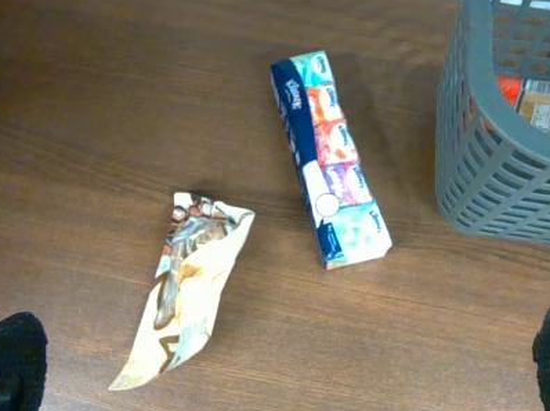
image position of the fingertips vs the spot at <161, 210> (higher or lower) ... Lower
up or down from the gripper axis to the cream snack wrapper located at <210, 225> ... Down
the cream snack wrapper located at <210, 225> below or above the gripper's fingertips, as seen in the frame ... Above
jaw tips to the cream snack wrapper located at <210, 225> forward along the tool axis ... 33.5 cm
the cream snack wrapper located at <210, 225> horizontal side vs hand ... Left
